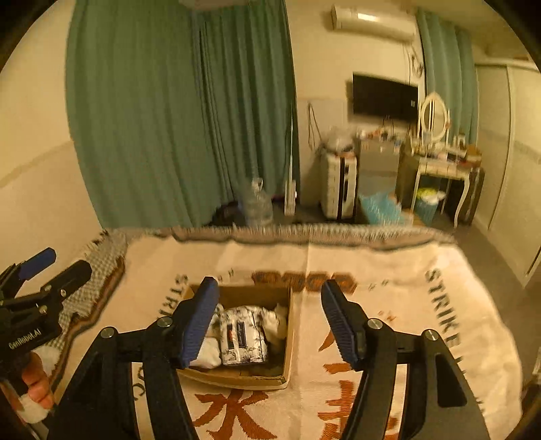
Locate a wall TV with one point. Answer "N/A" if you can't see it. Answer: <384, 96>
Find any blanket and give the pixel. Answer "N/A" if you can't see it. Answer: <406, 298>
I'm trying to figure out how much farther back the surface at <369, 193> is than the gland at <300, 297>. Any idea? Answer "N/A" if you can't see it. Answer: N/A
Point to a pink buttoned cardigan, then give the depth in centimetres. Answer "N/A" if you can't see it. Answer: N/A
